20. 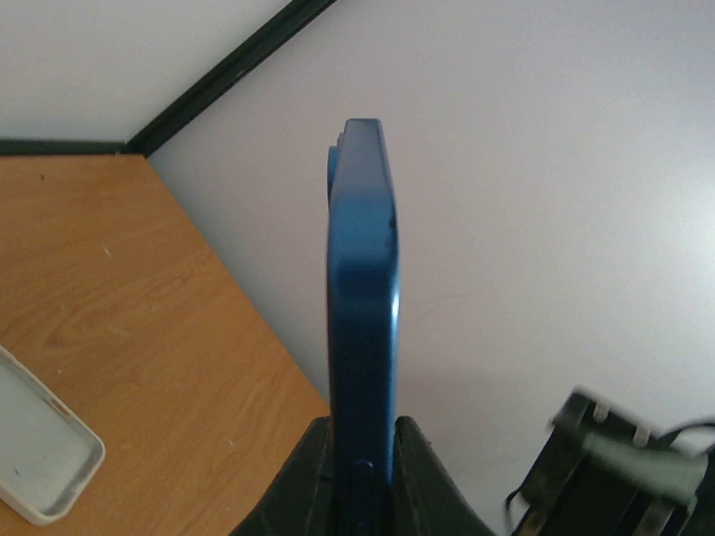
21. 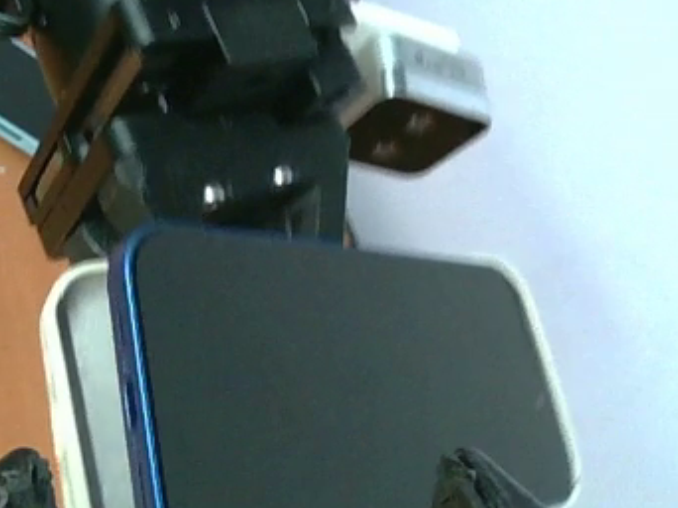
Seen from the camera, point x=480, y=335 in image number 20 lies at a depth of 76.6 cm.
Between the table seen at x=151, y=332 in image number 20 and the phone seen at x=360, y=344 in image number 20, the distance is 52.6 cm.
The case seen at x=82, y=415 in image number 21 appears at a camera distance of 16.0 cm.
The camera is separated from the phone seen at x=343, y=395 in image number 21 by 17.3 cm.
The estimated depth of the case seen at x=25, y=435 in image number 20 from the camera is 34.2 cm.
